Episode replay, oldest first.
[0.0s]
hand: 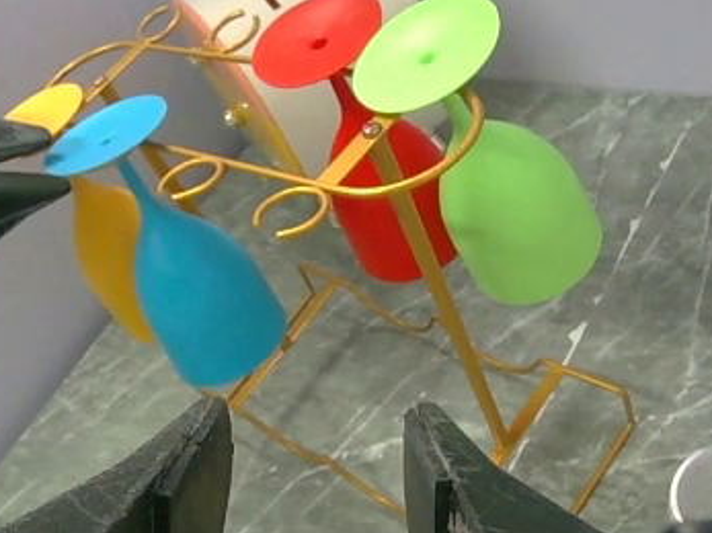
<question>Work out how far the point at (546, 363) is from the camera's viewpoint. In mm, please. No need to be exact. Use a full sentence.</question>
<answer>The distance between the camera and the point at (546, 363) comes out to 646 millimetres.</answer>
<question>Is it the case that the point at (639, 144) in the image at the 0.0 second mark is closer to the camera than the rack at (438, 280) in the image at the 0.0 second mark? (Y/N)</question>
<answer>N</answer>
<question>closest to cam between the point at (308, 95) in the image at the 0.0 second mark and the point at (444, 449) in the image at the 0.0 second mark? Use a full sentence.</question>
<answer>Between the point at (308, 95) in the image at the 0.0 second mark and the point at (444, 449) in the image at the 0.0 second mark, the one closer to the camera is the point at (444, 449) in the image at the 0.0 second mark.</answer>
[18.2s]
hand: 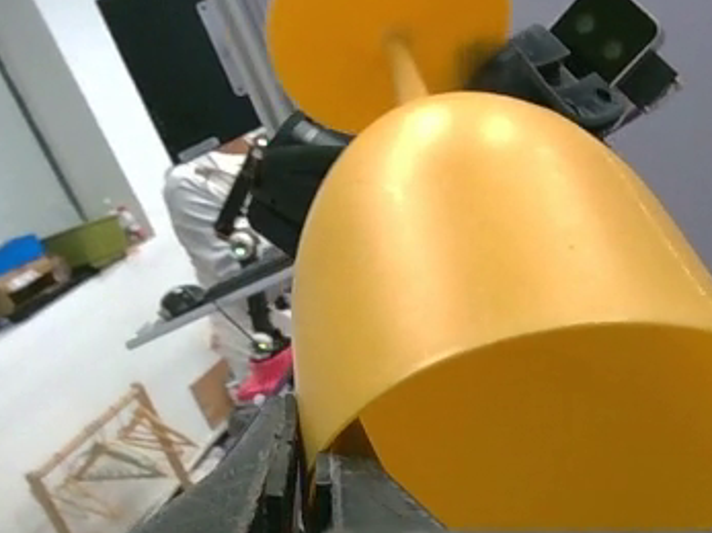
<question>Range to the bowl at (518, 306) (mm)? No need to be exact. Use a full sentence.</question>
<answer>In this image, the depth of the bowl at (518, 306) is roughly 110 millimetres.</answer>
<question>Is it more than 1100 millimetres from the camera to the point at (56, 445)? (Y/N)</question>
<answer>Y</answer>
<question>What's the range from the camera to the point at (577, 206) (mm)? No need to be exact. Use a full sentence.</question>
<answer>The range from the camera to the point at (577, 206) is 129 millimetres.</answer>
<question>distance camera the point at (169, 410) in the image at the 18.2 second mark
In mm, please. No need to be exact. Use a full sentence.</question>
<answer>The distance between the lens and the point at (169, 410) in the image at the 18.2 second mark is 3290 millimetres.</answer>
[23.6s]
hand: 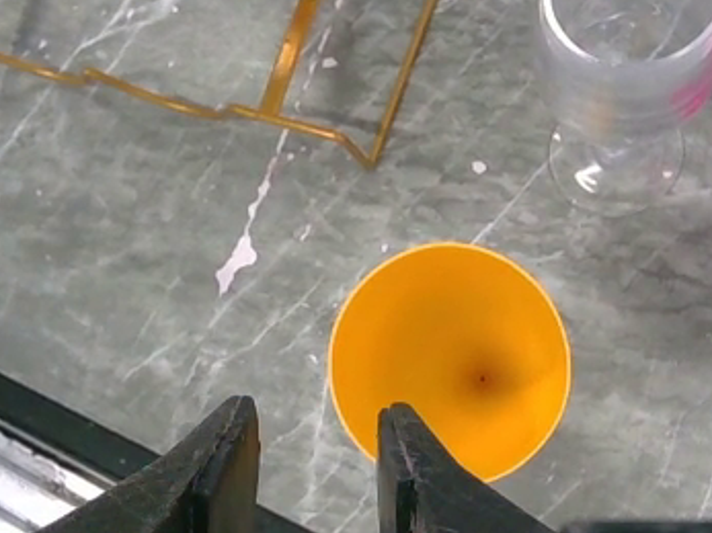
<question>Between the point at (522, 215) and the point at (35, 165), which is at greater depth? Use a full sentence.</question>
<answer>In this photo, of the point at (522, 215) and the point at (35, 165), the more distant one is the point at (35, 165).</answer>
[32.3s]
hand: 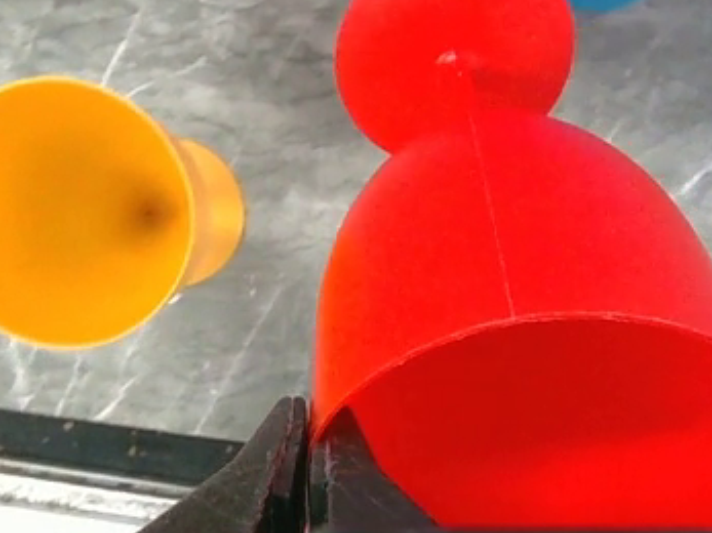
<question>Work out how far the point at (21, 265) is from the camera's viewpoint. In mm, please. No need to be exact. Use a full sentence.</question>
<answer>The point at (21, 265) lies at roughly 286 millimetres from the camera.</answer>
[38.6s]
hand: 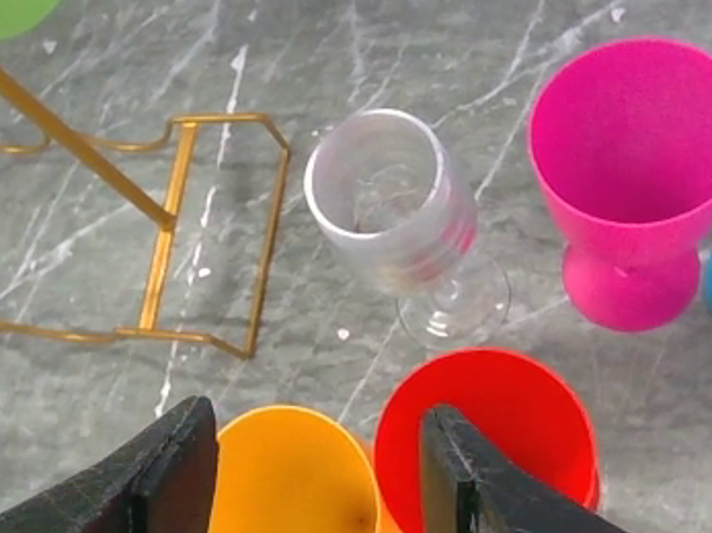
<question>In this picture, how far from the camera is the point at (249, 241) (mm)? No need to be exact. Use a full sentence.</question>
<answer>Seen from the camera, the point at (249, 241) lies at a depth of 550 millimetres.</answer>
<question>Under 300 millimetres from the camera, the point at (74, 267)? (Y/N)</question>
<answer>N</answer>
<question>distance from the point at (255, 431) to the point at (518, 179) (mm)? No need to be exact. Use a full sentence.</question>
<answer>As the crow flies, the point at (255, 431) to the point at (518, 179) is 255 millimetres.</answer>
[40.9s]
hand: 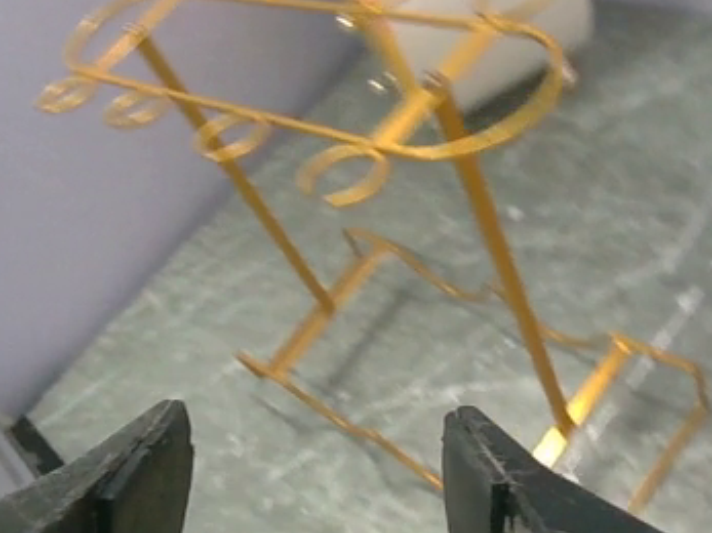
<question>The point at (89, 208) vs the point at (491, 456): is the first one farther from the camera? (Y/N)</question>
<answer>Y</answer>
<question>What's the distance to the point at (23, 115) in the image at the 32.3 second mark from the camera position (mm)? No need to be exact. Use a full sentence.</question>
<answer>Seen from the camera, the point at (23, 115) in the image at the 32.3 second mark lies at a depth of 261 millimetres.</answer>
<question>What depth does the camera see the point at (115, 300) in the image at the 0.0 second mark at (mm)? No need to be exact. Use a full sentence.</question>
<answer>The distance from the camera to the point at (115, 300) in the image at the 0.0 second mark is 552 millimetres.</answer>
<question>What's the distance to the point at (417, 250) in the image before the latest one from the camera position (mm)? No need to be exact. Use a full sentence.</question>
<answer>Relative to the camera, the point at (417, 250) in the image before the latest one sits at a depth of 337 millimetres.</answer>
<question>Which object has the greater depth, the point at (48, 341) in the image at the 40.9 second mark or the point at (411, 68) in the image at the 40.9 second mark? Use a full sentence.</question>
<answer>Of the point at (48, 341) in the image at the 40.9 second mark and the point at (411, 68) in the image at the 40.9 second mark, the more remote from the camera is the point at (48, 341) in the image at the 40.9 second mark.</answer>
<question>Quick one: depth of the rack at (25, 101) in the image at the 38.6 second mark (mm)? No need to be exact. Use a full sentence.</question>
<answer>Measured from the camera, the rack at (25, 101) in the image at the 38.6 second mark is 384 millimetres away.</answer>
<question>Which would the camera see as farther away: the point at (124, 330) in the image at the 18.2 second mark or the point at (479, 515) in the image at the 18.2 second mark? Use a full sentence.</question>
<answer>Between the point at (124, 330) in the image at the 18.2 second mark and the point at (479, 515) in the image at the 18.2 second mark, the object deeper in the scene is the point at (124, 330) in the image at the 18.2 second mark.</answer>
